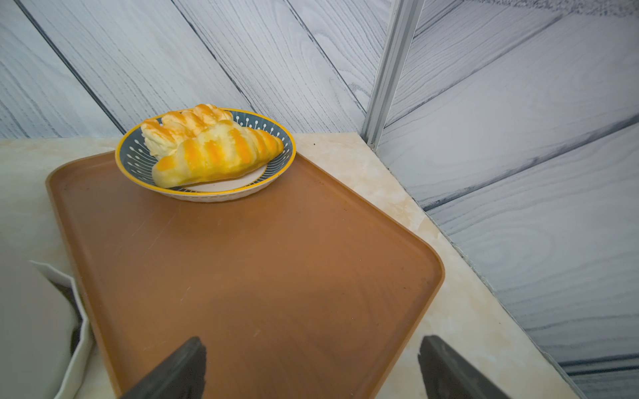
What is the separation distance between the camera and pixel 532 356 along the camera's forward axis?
0.19 metres

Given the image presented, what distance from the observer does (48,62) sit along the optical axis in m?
0.28

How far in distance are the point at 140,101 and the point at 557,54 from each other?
0.51 metres

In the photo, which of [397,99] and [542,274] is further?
[397,99]

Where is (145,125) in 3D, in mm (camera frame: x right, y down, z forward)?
(-188, -90, 248)

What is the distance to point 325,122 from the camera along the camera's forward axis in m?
0.42

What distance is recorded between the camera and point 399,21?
1.140 ft

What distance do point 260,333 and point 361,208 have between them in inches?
6.96

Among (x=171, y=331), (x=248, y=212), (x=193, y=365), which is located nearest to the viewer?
(x=193, y=365)

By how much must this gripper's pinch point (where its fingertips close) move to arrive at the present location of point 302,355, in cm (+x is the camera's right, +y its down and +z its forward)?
(-1.0, 4.7, 7.0)

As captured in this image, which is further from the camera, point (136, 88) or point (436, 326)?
point (136, 88)

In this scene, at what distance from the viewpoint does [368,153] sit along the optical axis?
402 mm

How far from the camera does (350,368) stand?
16.3 centimetres

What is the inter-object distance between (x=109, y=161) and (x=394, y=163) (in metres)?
0.44

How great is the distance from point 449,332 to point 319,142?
319 mm

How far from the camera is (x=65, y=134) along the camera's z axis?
32.3cm

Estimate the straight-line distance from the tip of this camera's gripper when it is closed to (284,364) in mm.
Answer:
85

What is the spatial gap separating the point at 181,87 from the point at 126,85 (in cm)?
6.8

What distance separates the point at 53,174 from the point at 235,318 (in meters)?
0.26

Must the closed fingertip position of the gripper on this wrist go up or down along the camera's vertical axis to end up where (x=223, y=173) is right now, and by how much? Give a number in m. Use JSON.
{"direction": "up", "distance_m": 0.091}

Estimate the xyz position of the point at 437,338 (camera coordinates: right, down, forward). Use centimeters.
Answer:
(4.9, 4.7, 8.9)

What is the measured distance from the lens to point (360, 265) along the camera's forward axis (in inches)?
8.92

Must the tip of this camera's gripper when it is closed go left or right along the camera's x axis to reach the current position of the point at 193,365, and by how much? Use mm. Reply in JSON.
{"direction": "left", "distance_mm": 45}

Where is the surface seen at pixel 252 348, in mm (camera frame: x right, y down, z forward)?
(-45, 93, 164)

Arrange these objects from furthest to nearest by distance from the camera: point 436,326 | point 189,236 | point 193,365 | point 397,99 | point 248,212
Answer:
point 397,99, point 248,212, point 189,236, point 436,326, point 193,365

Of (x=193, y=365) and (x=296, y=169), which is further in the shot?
(x=296, y=169)

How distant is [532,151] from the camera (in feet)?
0.82
